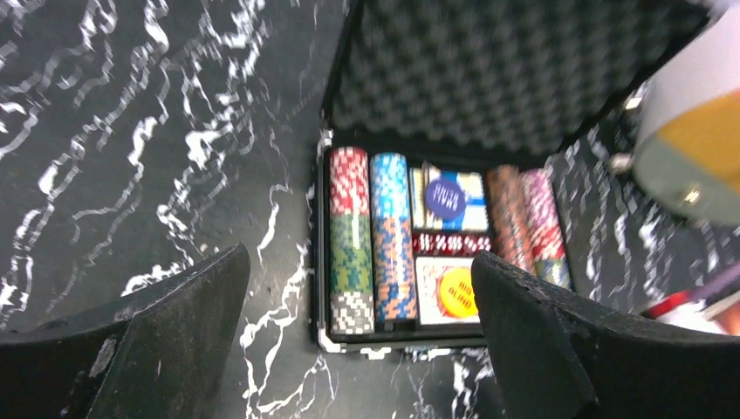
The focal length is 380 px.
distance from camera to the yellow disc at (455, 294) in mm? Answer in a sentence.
The depth of the yellow disc at (455, 294) is 376 millimeters.

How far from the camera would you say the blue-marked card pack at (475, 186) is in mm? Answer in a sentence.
The camera sees the blue-marked card pack at (475, 186) at a depth of 434 millimeters.

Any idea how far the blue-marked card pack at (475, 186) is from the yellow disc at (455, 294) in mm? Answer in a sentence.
The distance of the blue-marked card pack at (475, 186) from the yellow disc at (455, 294) is about 131 millimeters.

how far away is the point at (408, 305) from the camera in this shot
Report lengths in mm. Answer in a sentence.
Relative to the camera, the point at (408, 305) sits at a depth of 346 millimeters.

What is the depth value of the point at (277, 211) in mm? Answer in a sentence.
From where the picture was taken, the point at (277, 211) is about 386 millimeters away.

